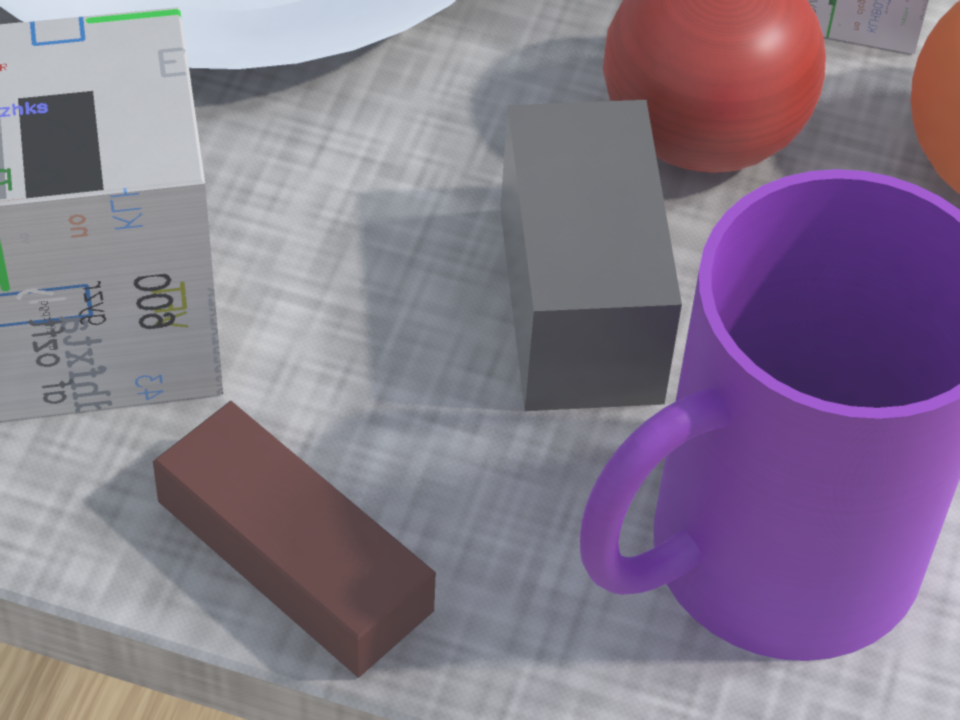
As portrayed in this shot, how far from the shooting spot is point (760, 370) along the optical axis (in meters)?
0.55

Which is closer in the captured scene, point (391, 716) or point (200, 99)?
point (391, 716)

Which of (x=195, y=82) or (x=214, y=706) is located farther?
(x=195, y=82)

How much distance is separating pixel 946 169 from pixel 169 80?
24.1 centimetres

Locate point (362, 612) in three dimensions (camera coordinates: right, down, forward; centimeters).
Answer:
(-3.1, 6.6, 61.0)

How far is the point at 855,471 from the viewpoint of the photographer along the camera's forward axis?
558 mm

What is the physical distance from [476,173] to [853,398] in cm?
14.9

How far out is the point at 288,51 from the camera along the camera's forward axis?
73.1 cm

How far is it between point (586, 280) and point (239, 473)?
11.0cm

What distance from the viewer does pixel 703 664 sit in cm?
62.9

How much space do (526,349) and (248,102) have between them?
14.4 centimetres

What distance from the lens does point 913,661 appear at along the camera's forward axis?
632mm

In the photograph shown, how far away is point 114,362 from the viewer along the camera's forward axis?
2.148 ft

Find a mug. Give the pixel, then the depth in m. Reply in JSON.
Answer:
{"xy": [783, 467], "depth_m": 0.563}

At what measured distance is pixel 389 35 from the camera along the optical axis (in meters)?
0.73

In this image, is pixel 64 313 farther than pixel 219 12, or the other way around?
pixel 219 12

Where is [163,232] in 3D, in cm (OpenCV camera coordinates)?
(-8.3, -3.4, 61.4)

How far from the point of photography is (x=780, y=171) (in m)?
0.74
